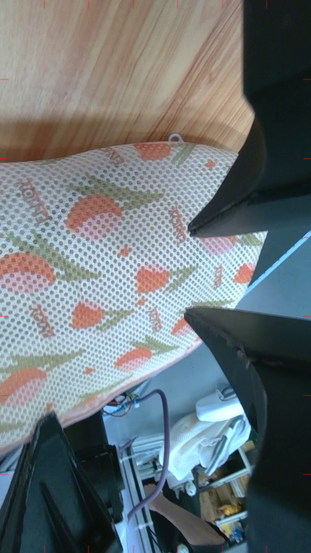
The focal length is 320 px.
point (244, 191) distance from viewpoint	7.6 centimetres
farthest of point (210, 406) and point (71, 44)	Point (210, 406)
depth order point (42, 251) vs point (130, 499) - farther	Point (130, 499)
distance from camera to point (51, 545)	16.7 centimetres
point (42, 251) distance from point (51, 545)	15.6 centimetres
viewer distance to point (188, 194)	18.4 centimetres
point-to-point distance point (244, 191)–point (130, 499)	84.7 centimetres
